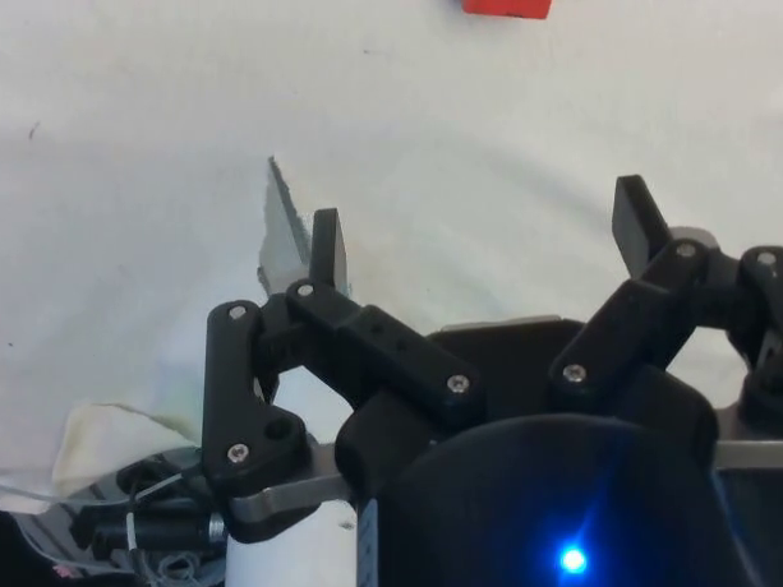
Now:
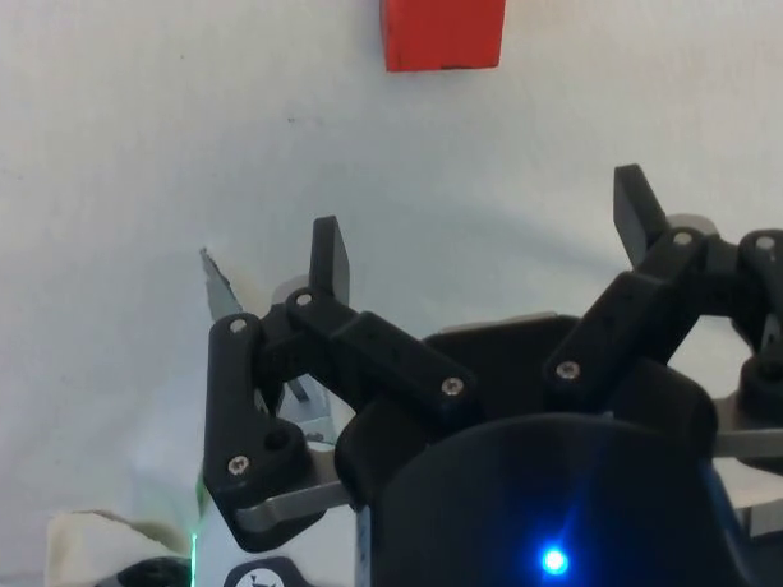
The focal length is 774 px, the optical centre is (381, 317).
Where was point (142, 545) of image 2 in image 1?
[159, 435]
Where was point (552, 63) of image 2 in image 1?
[575, 29]
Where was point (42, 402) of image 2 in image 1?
[97, 288]
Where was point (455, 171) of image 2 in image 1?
[486, 111]
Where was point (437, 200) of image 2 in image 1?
[468, 135]
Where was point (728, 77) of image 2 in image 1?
[702, 57]
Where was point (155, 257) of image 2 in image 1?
[229, 160]
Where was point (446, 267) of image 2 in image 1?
[464, 195]
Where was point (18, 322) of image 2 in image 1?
[97, 208]
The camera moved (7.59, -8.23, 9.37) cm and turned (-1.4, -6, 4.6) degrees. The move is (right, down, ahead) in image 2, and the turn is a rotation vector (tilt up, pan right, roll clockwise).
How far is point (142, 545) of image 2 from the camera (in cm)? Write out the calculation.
Same point in image 1: (159, 435)
Lens distortion: small
Corrected for the turn = (159, 435) rotated by (1.4, 6, -4.6) degrees = (254, 427)
Shift in y = 427 - 545 = -118 px
Pixels from centre = 427 - 317 = 110 px
Depth = (focal length · move down - pixels from centre · move ahead) / shift = (774 · (-8.23) - 110 · 9.37) / (-118) = (-6370.02 - 1030.7) / (-118) = -7400.72 / (-118) = 62.7 cm
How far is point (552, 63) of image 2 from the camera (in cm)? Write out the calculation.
Same point in image 1: (575, 29)
Lens distortion: small
Corrected for the turn = (575, 29) rotated by (1.4, 6, -4.6) degrees = (640, -21)
Shift in x = 640 - 552 = 88 px
Pixels from centre = 640 - 381 = 259 px
Depth = (focal length · move right - pixels from centre · move ahead) / shift = (774 · 7.59 - 259 · 9.37) / 88 = (5874.66 - 2426.83) / 88 = 3447.83 / 88 = 39.2 cm
